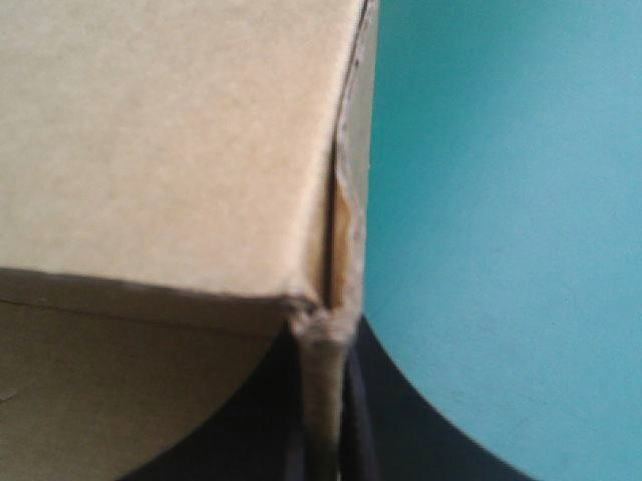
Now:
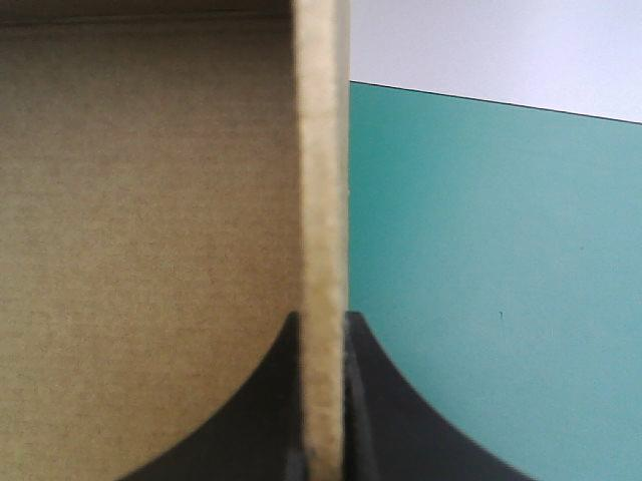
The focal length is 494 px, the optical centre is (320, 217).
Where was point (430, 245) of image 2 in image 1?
[612, 175]
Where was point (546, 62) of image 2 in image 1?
out of view
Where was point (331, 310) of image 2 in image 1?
moved
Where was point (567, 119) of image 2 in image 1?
out of view
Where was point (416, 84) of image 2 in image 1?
out of view
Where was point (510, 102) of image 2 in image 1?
out of view
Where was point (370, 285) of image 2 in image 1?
[507, 218]
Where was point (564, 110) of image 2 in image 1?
out of view
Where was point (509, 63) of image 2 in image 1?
out of view
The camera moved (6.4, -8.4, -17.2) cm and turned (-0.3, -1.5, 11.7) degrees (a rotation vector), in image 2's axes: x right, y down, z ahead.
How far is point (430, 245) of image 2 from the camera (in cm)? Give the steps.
In image 1: (612, 175)
Lens distortion: small
Corrected for the turn = (612, 175) rotated by (0.3, 1.5, -11.7) degrees = (615, 111)
Shift in x = 615 - 430 = 185 px
Pixels from centre = 615 - 320 = 295 px
Depth = (focal length · move right - pixels from centre · move ahead) / shift = (494 · 6.4 - 295 · (-17.2)) / 185 = (3161.6 - (-5074)) / 185 = 8235.6 / 185 = 44.5 cm
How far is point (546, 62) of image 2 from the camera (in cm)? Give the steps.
In image 1: out of view, so can't triangulate
Depth by eye ≈ 52.0 cm
